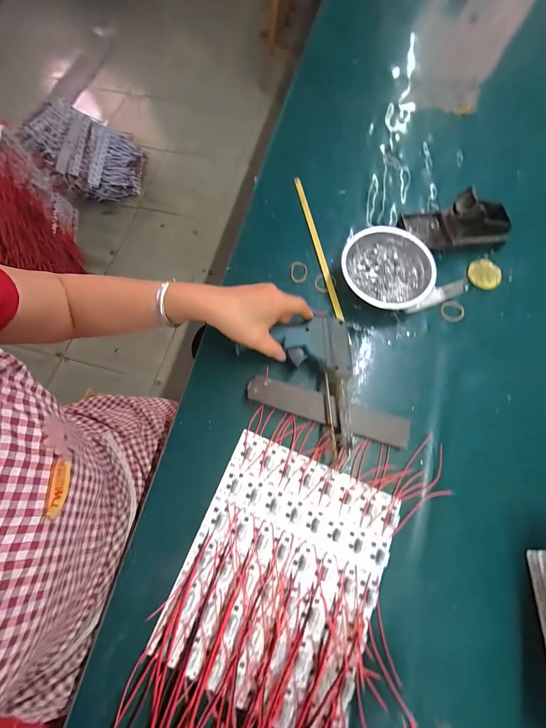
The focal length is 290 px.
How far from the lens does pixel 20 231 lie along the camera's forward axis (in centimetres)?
113.3

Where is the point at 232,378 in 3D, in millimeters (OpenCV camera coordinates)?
(-53, 17, 374)

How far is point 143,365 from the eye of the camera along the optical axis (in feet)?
3.891

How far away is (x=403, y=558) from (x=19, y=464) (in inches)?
14.71

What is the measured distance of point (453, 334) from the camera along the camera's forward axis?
0.403 meters

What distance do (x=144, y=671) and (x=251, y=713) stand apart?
0.366 ft

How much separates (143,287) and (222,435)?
0.707 ft

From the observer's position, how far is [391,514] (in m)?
0.339

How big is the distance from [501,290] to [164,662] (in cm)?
61.7

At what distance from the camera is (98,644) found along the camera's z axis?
12.01 inches

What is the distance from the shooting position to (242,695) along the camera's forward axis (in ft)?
0.965

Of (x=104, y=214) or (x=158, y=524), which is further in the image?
(x=104, y=214)

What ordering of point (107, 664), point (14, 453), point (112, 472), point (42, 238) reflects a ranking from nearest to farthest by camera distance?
point (14, 453)
point (107, 664)
point (112, 472)
point (42, 238)

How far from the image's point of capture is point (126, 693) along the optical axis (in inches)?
11.64

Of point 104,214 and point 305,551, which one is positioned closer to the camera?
point 305,551

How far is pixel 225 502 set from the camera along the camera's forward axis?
344 mm

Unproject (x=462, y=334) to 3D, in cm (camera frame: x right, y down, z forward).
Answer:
(26.4, -4.3, 40.2)

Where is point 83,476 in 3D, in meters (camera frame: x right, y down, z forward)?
(-0.171, 0.101, 0.262)

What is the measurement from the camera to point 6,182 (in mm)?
1077

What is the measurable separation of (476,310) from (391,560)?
0.346 m

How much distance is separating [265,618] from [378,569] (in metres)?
0.132

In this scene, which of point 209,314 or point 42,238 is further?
point 42,238

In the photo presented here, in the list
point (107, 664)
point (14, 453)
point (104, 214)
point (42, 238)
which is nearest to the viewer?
point (14, 453)
